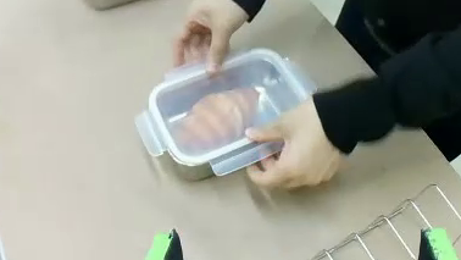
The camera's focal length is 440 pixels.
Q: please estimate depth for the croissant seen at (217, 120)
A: The croissant seen at (217, 120) lies at roughly 21.7 inches from the camera.
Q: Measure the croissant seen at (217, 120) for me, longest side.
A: Judging from the image, the croissant seen at (217, 120) is about 4.5 inches long.
